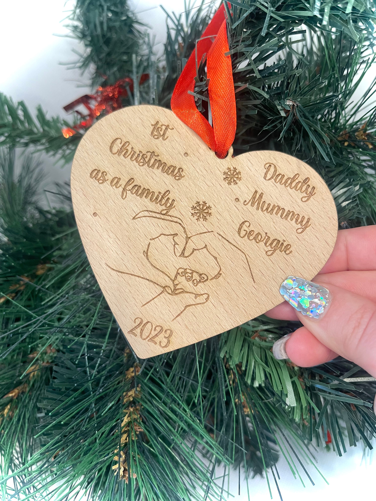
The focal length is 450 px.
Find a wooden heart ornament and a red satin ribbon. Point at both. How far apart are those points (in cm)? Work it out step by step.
Wooden heart ornament: at (191, 227), depth ≈ 15.4 cm
Red satin ribbon: at (216, 89), depth ≈ 14.1 cm
Offset in the image plane ≈ 4.3 cm
Depth offset = 15.4 − 14.1 = 1.3 cm
Total distance = √(offset in the image plane² + depth offset²) = √(4.3² + 1.3²) = 4.5 cm
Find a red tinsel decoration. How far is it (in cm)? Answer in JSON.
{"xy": [100, 103], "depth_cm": 17.3}
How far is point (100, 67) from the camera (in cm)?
18.1
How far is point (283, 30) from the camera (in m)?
0.140
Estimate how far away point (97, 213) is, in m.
0.156
